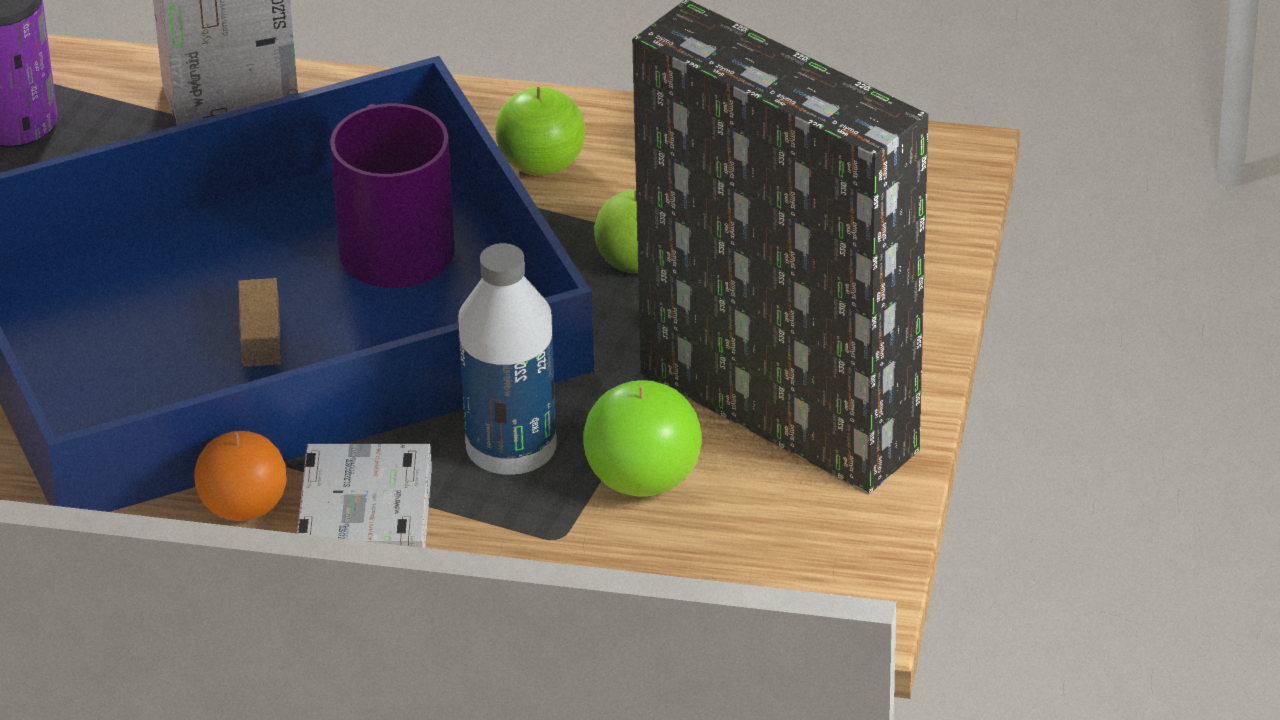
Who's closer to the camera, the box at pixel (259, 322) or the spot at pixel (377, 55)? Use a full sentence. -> Between the box at pixel (259, 322) and the spot at pixel (377, 55), the one that comes first in depth is the box at pixel (259, 322).
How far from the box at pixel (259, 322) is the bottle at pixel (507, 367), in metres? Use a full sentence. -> Measured in 3D, the distance from the bottle at pixel (507, 367) to the box at pixel (259, 322) is 0.24 metres.
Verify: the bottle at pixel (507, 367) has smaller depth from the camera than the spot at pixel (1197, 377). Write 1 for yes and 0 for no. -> 1
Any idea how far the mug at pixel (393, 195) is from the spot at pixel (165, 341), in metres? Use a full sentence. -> The distance separating the mug at pixel (393, 195) and the spot at pixel (165, 341) is roughly 0.20 metres.
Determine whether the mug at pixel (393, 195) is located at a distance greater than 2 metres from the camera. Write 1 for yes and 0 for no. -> 1
